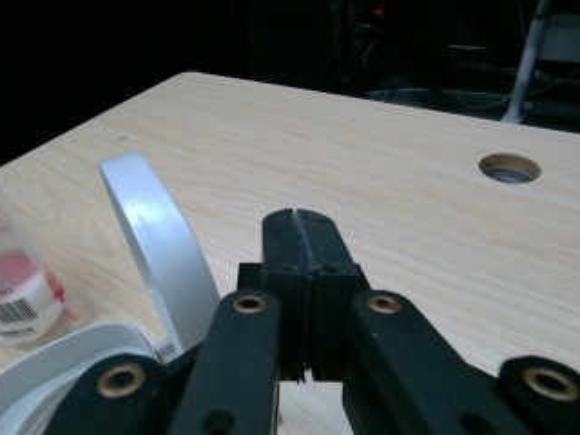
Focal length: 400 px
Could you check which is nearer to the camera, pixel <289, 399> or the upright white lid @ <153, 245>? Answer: The upright white lid @ <153, 245>.
